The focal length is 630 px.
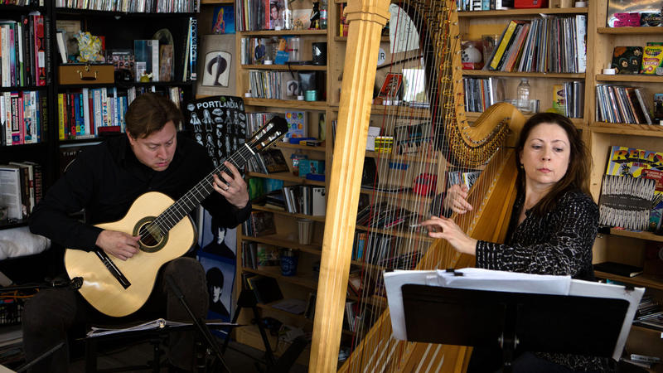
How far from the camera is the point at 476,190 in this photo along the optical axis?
7.47ft

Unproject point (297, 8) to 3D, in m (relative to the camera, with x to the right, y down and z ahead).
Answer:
(-0.20, -1.05, 3.71)

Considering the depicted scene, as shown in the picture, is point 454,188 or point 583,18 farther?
point 583,18

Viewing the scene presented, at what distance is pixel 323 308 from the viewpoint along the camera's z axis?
1.15 metres

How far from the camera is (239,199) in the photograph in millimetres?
2646

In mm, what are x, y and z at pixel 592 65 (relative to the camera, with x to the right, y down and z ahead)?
(1143, -531, 2756)

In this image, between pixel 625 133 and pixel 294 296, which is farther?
pixel 294 296

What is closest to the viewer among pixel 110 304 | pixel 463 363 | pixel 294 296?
pixel 463 363

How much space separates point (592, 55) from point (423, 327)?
178cm

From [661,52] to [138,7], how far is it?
282 cm

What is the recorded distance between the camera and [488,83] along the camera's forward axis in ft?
10.2

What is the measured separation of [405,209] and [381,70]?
0.89m

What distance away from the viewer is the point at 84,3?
3504 millimetres

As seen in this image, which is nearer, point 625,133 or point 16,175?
point 625,133

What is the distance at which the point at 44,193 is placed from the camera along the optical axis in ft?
11.3

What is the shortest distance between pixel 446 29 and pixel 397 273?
682 mm

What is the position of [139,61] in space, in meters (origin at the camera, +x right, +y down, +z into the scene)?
(-1.20, -0.78, 3.95)

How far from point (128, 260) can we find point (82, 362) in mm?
1320

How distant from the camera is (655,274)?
282 cm

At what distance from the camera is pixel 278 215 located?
4012 mm

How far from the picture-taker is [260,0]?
3676 millimetres

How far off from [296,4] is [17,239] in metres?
2.01

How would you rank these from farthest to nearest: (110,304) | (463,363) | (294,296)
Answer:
1. (294,296)
2. (110,304)
3. (463,363)
